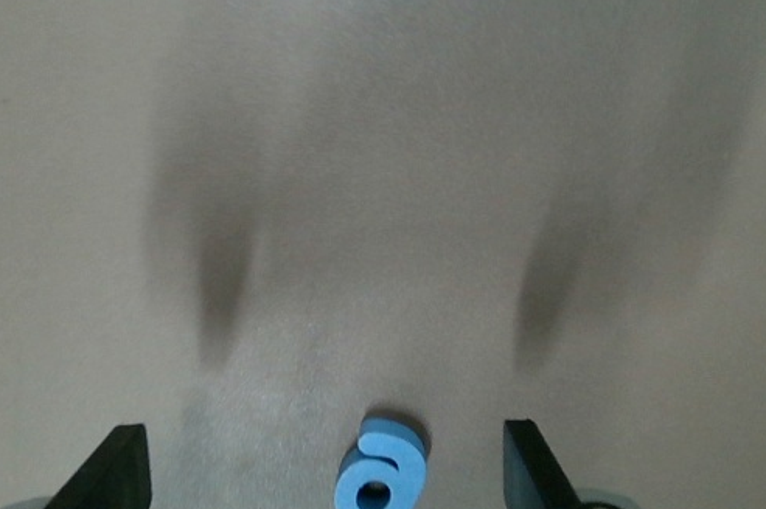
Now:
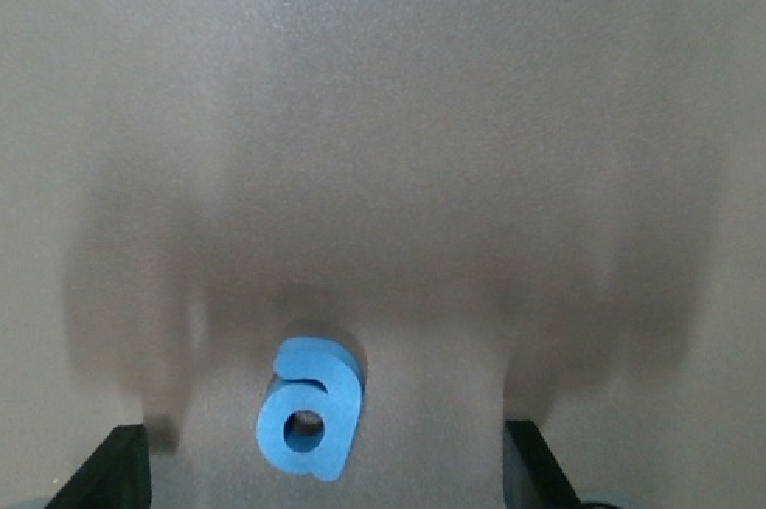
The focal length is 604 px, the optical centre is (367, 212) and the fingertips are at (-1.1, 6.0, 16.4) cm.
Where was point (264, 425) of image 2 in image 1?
[342, 489]
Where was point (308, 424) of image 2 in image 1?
[377, 490]
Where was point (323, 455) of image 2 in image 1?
out of view
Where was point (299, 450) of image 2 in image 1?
out of view
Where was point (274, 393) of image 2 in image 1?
[354, 464]
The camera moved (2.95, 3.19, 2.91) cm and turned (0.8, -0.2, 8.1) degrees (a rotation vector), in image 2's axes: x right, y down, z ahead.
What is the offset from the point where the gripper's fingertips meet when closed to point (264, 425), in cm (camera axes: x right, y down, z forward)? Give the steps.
Match in image 1: (342, 489)
Lens distortion: small
Without the rotation = (342, 489) rotated by (-0.8, 0.2, -8.1) degrees = (384, 500)
Disparity in x = 384 - 264 = 120 px
Pixels from centre = 384 - 367 = 17 px
Depth = (focal length * move right - pixels from centre * move ahead) / disparity = (604 * 2.95 - 17 * 2.91) / 120 = (1781.8 - 49.47) / 120 = 1732.33 / 120 = 14.4 cm
Right of the camera = (x - centre x) * depth / focal length = (264 - 367) * 14.4 / 604 = -2.5 cm
Down from the camera = (y - centre y) * depth / focal length = (425 - 212) * 14.4 / 604 = 5.1 cm
Offset = (right, down, depth) - fingertips = (-2.5, 5.1, 14.4) - (-1.1, 6.0, 16.4) = (-1.4, -0.9, -2.0) cm
Between the fingers? maybe
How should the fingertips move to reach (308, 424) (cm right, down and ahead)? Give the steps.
Match in image 1: (377, 490)
Lens distortion: small
Without the rotation = (377, 490) rotated by (-0.8, 0.2, -8.1) degrees = (419, 496)
Disparity in x = 419 - 308 = 111 px
Pixels from centre = 419 - 367 = 52 px
Depth = (focal length * move right - pixels from centre * move ahead) / disparity = (604 * 2.95 - 52 * 2.91) / 111 = (1781.8 - 151.32) / 111 = 1630.48 / 111 = 14.7 cm
Right of the camera = (x - centre x) * depth / focal length = (308 - 367) * 14.7 / 604 = -1.4 cm
Down from the camera = (y - centre y) * depth / focal length = (424 - 212) * 14.7 / 604 = 5.2 cm
Offset = (right, down, depth) - fingertips = (-1.4, 5.2, 14.7) - (-1.1, 6.0, 16.4) = (-0.3, -0.8, -1.7) cm
Between the fingers? yes
